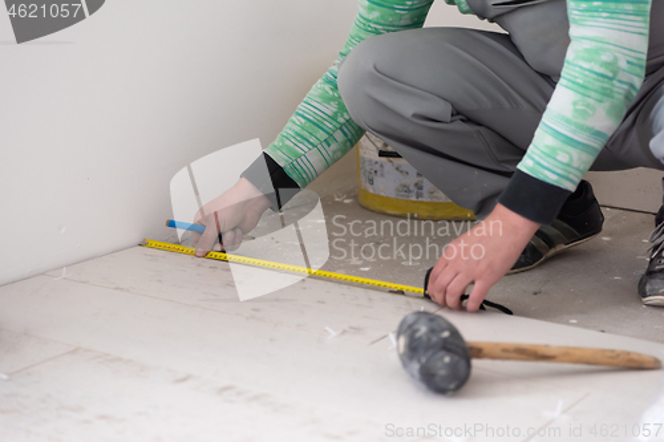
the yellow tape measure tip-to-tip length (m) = 0.52
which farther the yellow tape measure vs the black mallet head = yellow tape measure
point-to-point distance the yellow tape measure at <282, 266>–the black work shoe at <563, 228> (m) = 0.50
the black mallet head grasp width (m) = 0.08
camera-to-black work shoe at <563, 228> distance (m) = 1.74
